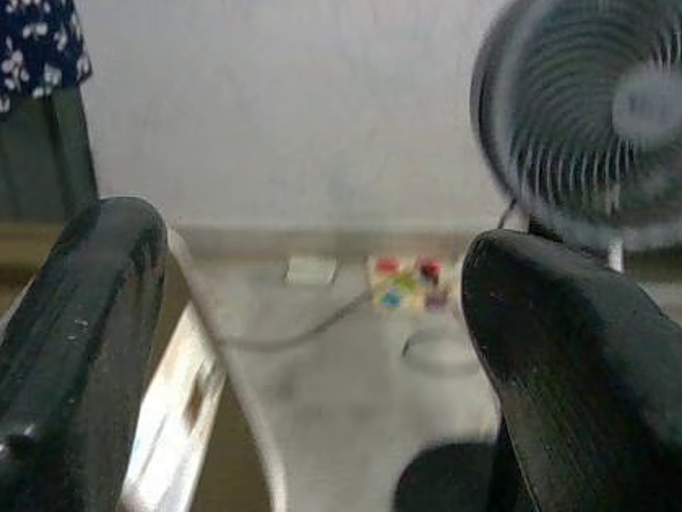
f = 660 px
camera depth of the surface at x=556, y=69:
55.7 centimetres.
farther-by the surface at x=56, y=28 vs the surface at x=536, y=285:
87.7 centimetres.
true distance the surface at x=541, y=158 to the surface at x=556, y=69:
8.0 centimetres.
